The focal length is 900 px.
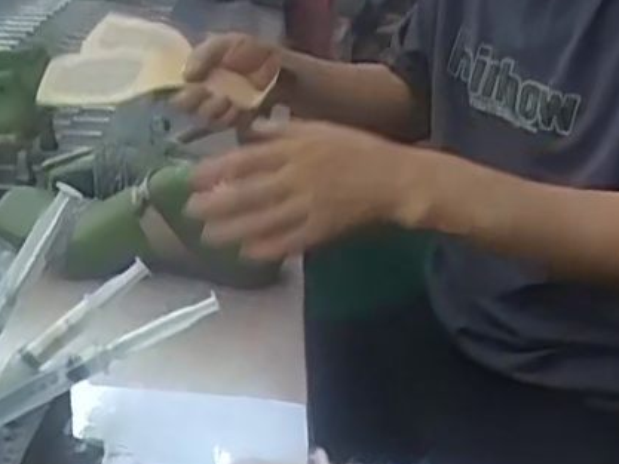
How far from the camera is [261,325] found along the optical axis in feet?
2.360

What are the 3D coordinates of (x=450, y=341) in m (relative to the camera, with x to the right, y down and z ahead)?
(0.150, 0.117, 0.956)

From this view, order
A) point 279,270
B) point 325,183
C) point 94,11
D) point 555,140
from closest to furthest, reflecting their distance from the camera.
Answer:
point 325,183 → point 279,270 → point 555,140 → point 94,11

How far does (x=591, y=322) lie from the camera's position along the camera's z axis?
2.894 feet

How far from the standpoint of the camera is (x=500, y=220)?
693 mm

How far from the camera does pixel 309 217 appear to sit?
662mm

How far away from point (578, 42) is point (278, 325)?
380mm

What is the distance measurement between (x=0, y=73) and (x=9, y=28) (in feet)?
3.641

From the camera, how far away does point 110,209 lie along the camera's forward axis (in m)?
0.736

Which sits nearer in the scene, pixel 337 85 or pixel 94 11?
pixel 337 85

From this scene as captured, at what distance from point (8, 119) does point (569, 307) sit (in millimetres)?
686

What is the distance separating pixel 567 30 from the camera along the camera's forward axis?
2.702 feet

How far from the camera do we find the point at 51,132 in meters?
1.227

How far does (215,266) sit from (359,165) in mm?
176

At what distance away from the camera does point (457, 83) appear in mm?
1015

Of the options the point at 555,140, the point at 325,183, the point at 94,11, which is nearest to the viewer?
the point at 325,183

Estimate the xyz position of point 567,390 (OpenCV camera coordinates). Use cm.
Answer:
(25.3, 15.5, 88.3)

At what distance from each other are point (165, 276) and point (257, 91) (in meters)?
0.248

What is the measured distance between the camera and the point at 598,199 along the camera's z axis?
694mm

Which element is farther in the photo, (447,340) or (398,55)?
(398,55)

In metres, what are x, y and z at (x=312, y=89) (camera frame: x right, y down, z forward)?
(0.003, -0.160, 1.008)

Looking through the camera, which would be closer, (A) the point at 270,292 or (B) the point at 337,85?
(A) the point at 270,292

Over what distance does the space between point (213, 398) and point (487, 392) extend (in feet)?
1.246
